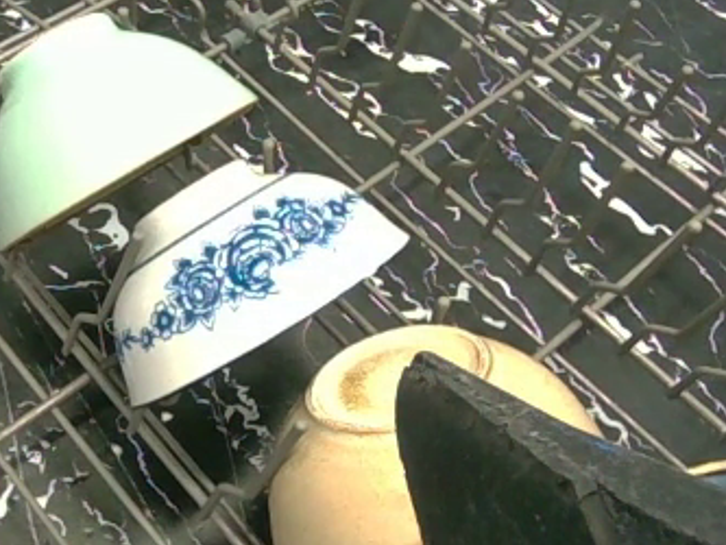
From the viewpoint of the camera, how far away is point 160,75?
33.4 centimetres

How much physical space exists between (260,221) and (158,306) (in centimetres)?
4.4

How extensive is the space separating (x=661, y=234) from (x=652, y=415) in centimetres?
10.7

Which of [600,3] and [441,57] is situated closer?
[441,57]

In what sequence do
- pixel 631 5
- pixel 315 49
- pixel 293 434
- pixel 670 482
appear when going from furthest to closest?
pixel 631 5 > pixel 315 49 > pixel 293 434 > pixel 670 482

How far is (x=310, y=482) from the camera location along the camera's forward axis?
0.295 metres

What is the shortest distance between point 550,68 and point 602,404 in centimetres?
20.9

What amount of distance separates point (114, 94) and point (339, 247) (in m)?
0.097

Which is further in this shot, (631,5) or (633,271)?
(631,5)

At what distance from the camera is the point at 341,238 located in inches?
12.27

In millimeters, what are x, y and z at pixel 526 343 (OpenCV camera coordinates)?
(73, 33, 476)

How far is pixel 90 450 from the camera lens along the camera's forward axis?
1.267 feet

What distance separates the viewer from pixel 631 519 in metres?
0.091

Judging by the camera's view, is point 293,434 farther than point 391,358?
No

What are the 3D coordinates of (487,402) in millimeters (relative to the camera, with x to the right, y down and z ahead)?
(15, 16, 126)

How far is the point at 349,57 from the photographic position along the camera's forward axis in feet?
1.818

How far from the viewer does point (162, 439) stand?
15.39 inches

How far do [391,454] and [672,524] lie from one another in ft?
0.653

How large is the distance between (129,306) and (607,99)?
358mm

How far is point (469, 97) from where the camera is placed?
56.0 centimetres

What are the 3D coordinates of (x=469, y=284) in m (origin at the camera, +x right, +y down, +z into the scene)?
(0.049, 0.006, 0.486)

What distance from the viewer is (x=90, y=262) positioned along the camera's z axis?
439mm

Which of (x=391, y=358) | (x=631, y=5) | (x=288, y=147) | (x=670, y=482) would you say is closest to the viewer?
(x=670, y=482)
